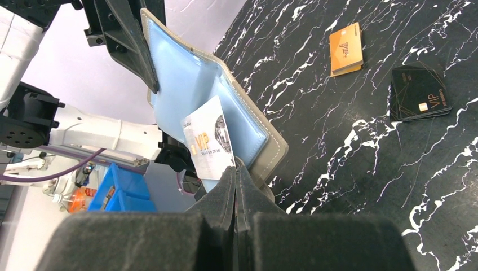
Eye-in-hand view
Should I tell a person facing the camera to turn to their right from the white credit card at (204, 128) to find the gold card at (345, 39)?
A) yes
B) no
B
To help someone find the gold card at (345, 39), should I tell them to look right of the white credit card at (204, 128) in the image?
A) yes
B) no
A
If this picture were rotated 90 degrees counterclockwise, which of the white credit card at (204, 128) or the gold card at (345, 39) would be further left?
A) the white credit card
B) the gold card
B
